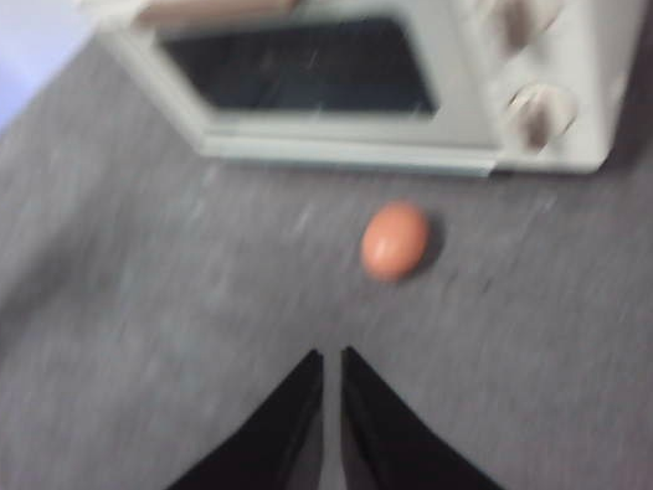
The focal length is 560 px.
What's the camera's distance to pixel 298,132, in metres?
~0.471 metres.
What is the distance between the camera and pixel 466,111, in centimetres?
~36.1 centimetres.
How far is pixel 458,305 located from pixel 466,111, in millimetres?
~127 millimetres.
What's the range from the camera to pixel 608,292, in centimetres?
~33.3 centimetres.
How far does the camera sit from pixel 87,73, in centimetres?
~84.2 centimetres.
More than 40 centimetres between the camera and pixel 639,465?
No.
